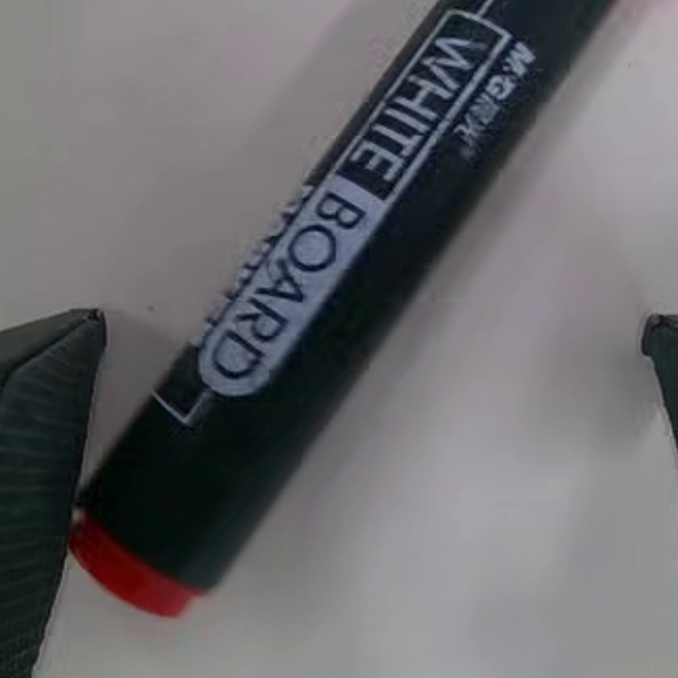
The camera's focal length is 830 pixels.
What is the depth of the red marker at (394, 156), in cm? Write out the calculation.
Physical span ≈ 1.7 cm
Edges: (348, 125), (468, 207)
Span in pixels = √((468 − 348)² + (207 − 125)²) = 145 px
Distance from the camera = focal length × physical span ÷ span in pixels = 830 × 1.7 ÷ 145 = 9.7 cm
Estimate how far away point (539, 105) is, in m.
0.100
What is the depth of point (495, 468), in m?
0.103
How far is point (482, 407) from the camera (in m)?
0.104
